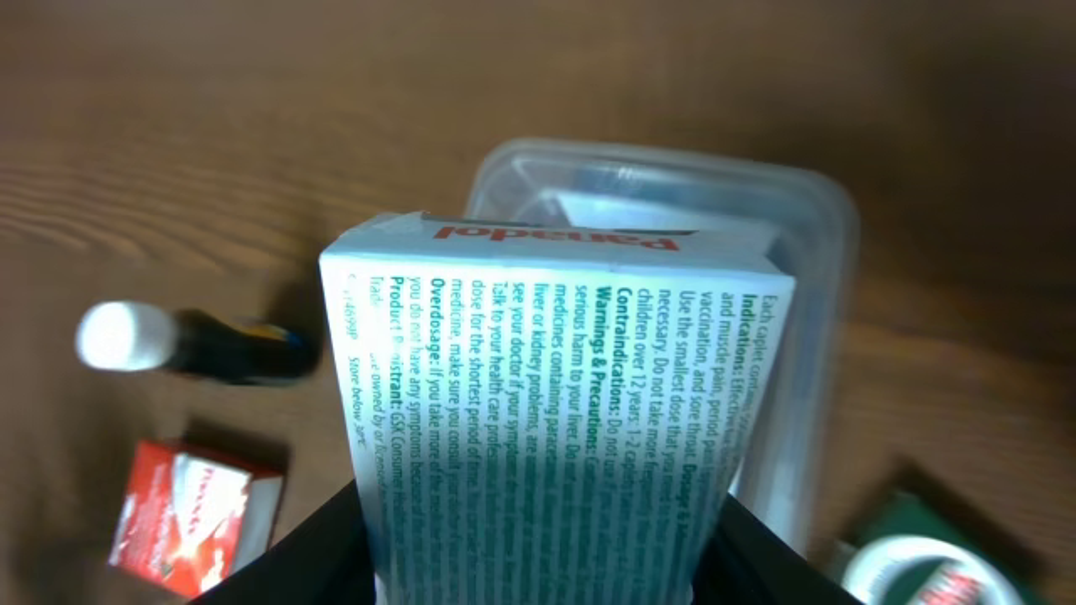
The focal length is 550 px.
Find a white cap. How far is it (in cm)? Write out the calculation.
Position in the image: (128, 333)
Endpoints: (126, 301), (126, 370)
Span in pixels = 370 - 301 = 69 px
True span ≈ 3.0 cm
Depth = focal length × true span / span in pixels = 550 × 3.0 / 69 = 23.9 cm
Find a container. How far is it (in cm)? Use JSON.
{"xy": [550, 184], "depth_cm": 21.5}
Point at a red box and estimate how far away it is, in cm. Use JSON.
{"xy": [204, 498], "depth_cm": 30.3}
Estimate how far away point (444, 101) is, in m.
0.34
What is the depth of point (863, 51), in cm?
27.3
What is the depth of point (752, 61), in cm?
28.9
